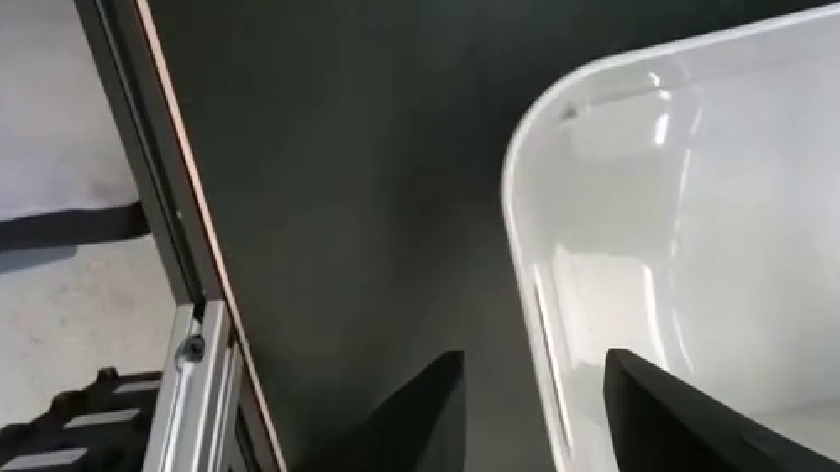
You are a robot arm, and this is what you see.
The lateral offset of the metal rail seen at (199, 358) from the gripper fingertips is 12.0 cm left.
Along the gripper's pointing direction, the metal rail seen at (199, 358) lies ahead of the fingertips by 8.2 cm.
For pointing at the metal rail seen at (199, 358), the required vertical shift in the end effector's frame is down.
